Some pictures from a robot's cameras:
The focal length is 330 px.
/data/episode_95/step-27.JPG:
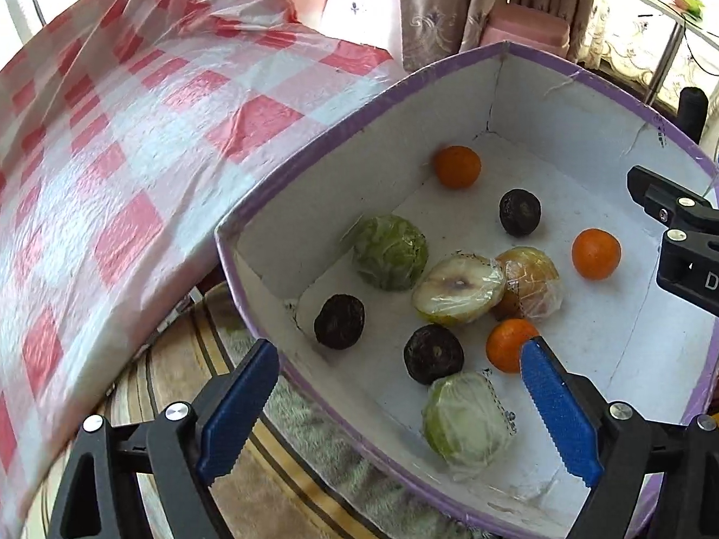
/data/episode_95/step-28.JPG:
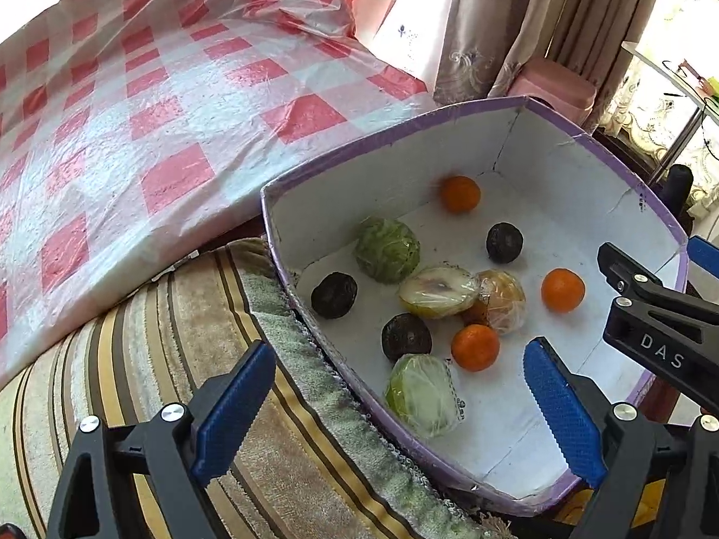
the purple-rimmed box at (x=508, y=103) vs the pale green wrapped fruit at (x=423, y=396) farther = purple-rimmed box
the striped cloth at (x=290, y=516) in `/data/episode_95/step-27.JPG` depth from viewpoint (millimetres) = 90
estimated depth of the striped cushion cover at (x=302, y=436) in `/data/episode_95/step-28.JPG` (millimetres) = 127
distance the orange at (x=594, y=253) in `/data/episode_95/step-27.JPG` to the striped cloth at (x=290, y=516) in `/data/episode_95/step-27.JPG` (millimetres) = 263
